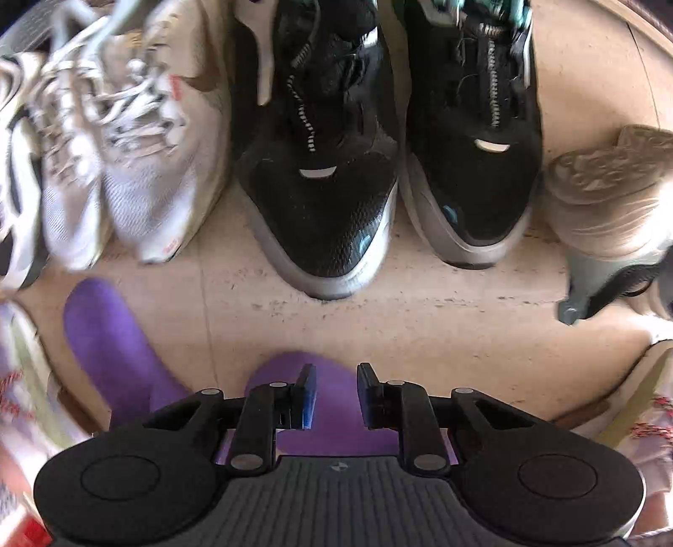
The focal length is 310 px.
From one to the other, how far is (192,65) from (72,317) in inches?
8.22

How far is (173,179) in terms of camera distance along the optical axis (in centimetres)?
15.0

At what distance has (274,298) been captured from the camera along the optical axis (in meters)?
0.197

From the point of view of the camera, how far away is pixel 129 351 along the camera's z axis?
20.0 centimetres

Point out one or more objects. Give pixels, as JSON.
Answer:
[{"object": "patterned garment", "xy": [648, 421]}, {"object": "purple slipper", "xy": [332, 417]}]

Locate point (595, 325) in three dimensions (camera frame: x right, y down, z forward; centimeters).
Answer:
(21.1, 2.9, 19.3)

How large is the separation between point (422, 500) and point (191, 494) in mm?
41

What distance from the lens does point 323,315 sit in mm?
199

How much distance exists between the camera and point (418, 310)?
196mm

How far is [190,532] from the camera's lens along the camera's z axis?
0.034 metres

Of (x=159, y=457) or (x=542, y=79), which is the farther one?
(x=542, y=79)

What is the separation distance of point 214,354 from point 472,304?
182 mm

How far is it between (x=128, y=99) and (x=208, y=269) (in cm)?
12.3

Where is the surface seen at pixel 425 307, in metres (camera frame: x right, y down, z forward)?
(0.055, 0.011, 0.195)

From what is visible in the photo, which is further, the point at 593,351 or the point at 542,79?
the point at 593,351

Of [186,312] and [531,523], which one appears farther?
[186,312]

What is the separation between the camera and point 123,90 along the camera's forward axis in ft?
0.407

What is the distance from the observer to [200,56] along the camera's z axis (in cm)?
12.0
